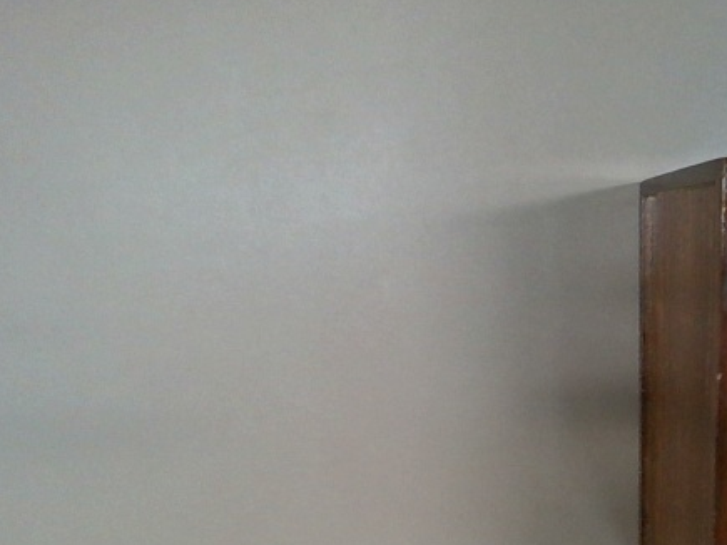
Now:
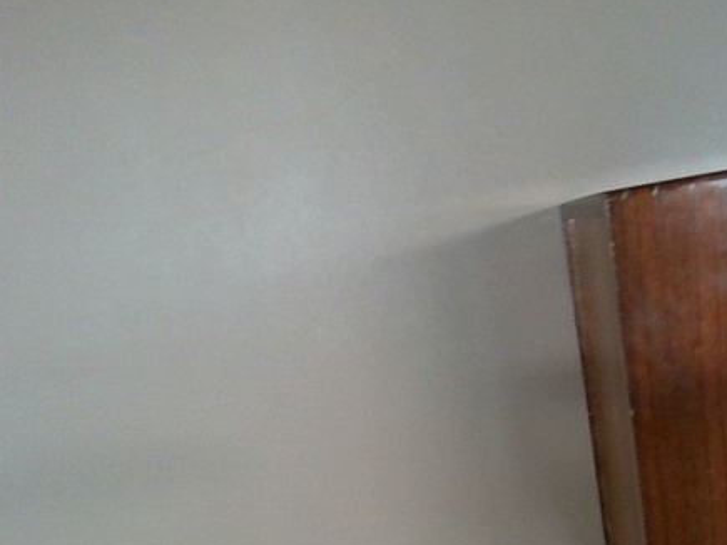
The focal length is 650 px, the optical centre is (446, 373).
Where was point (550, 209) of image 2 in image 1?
[628, 186]
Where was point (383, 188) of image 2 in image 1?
[467, 145]
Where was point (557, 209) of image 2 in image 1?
[636, 186]
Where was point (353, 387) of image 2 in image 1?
[411, 339]
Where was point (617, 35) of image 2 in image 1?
[718, 20]
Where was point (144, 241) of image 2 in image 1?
[222, 172]
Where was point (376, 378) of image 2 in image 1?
[436, 333]
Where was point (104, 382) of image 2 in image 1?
[164, 308]
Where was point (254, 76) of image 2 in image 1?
[354, 19]
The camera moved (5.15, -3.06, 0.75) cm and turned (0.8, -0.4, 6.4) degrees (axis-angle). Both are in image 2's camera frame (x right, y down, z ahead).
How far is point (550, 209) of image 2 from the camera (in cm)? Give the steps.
In image 1: (628, 186)
Lens distortion: small
With the camera's turn undone = (628, 186) rotated by (-0.8, 0.4, -6.4) degrees = (611, 176)
Shift in x = 611 − 550 = 61 px
Pixels from centre = 611 − 446 = 165 px
Depth = (focal length × move right − pixels from centre × move ahead) / shift = (650 × 5.15 − 165 × 0.75) / 61 = (3347.5 − 123.75) / 61 = 3223.75 / 61 = 52.8 cm
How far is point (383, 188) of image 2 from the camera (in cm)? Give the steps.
In image 1: (467, 145)
Lens distortion: small
With the camera's turn undone = (467, 145) rotated by (-0.8, 0.4, -6.4) degrees = (446, 154)
Shift in x = 446 − 383 = 63 px
Pixels from centre = 446 − 446 = 0 px
Depth = (focal length × move right − pixels from centre × move ahead) / shift = (650 × 5.15 − 0 × 0.75) / 63 = (3347.5 − 0) / 63 = 3347.5 / 63 = 53.1 cm
